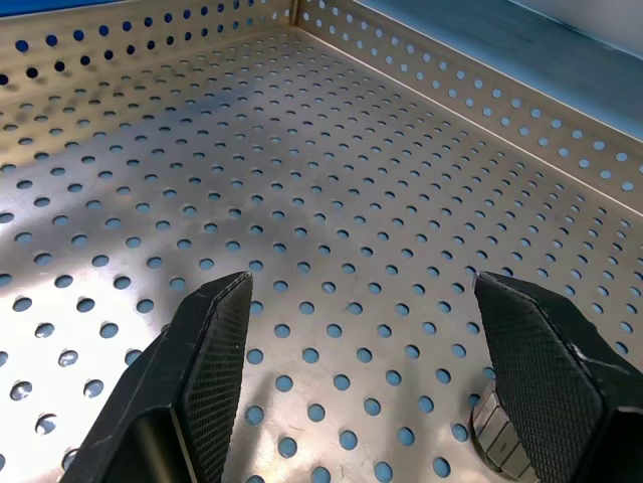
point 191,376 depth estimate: 6.2 cm.
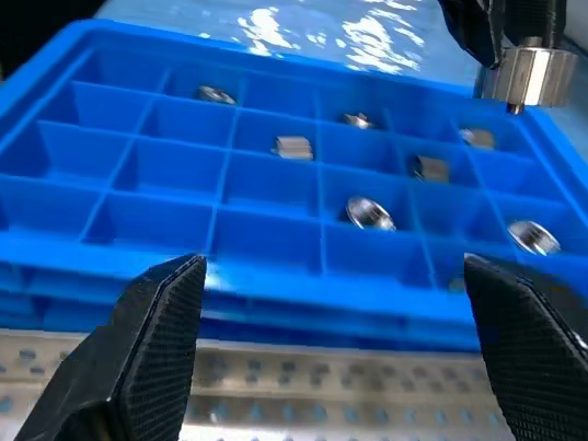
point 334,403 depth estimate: 19.5 cm.
